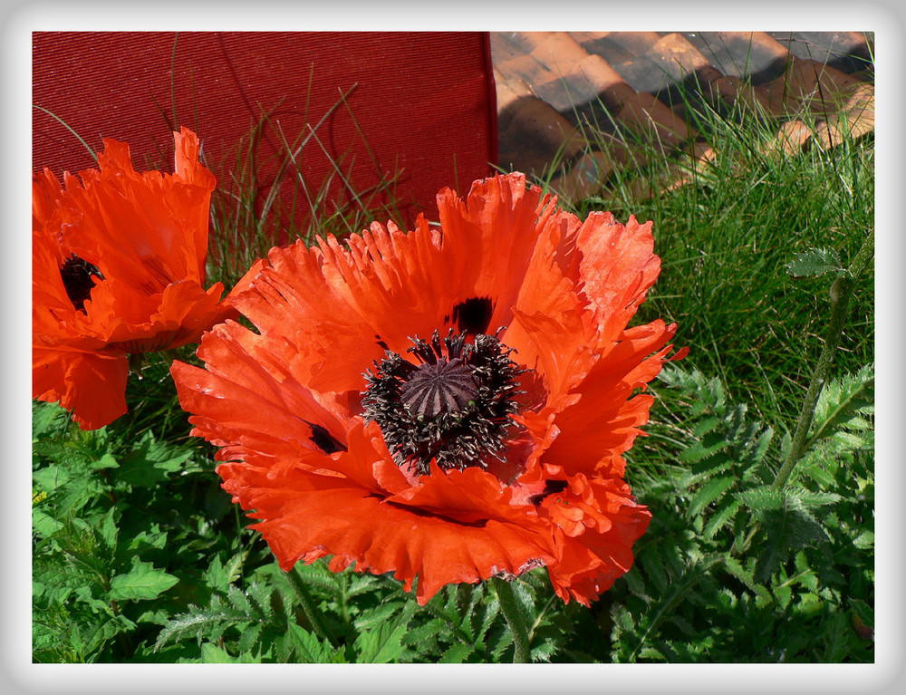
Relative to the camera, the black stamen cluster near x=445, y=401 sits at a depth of thirty-two centimetres.
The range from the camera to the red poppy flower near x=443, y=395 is thirty-two centimetres.
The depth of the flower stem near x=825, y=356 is thirty-three centimetres.
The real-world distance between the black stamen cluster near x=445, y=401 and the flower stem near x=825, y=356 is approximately eleven centimetres.
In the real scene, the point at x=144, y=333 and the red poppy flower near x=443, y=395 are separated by nine centimetres, point to point.
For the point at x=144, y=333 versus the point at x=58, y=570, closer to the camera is the point at x=144, y=333.
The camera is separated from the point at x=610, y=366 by twenty-nine centimetres.
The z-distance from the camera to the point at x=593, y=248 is thirty-two centimetres.
